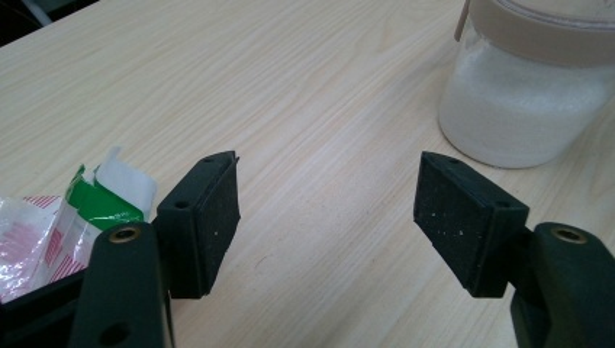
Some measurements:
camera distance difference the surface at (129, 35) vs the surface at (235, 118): 0.093 meters
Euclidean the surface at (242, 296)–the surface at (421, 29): 0.267 meters
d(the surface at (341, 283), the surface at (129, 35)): 0.343 meters
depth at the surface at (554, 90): 0.145 meters
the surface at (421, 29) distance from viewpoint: 0.284 meters
